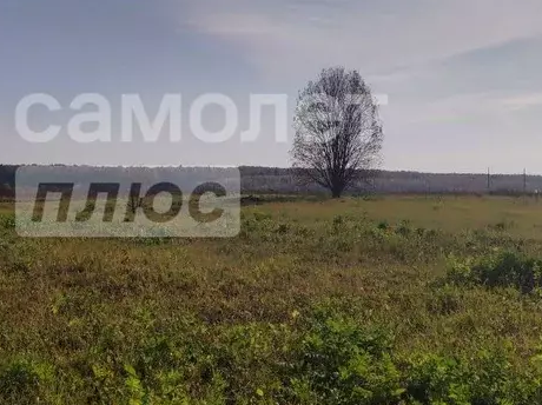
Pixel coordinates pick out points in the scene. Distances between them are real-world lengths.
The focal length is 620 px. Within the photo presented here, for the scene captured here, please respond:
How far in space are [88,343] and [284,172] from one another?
144 feet

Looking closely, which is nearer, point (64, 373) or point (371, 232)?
point (64, 373)

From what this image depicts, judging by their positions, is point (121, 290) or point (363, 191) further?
point (363, 191)

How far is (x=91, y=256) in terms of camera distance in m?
12.6

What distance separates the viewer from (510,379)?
553 cm

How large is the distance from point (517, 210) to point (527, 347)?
32.3 meters

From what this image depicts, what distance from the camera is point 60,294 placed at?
28.8 feet

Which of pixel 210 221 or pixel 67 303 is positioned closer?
pixel 67 303

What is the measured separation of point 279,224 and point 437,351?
49.5ft

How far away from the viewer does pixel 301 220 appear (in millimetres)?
24304

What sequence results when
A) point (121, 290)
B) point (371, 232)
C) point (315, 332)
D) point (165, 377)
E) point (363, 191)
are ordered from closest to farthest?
1. point (165, 377)
2. point (315, 332)
3. point (121, 290)
4. point (371, 232)
5. point (363, 191)

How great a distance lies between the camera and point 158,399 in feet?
14.2

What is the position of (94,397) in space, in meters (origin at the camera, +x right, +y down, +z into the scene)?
(-1.49, 1.63, 5.12)

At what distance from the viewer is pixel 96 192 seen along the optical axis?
33.9 metres

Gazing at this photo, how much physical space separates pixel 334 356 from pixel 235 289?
165 inches

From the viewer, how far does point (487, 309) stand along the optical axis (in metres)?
9.28

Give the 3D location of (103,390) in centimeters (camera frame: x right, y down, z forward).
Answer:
(-141, 157, 511)

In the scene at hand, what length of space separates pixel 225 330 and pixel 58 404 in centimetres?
276

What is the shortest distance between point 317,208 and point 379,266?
1957 centimetres

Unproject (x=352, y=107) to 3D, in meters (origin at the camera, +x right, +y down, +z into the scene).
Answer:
(5.90, -7.12, 46.96)

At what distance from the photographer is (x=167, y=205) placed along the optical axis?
1130 inches

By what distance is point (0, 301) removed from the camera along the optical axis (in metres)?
8.36

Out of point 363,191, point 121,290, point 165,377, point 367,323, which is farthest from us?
point 363,191
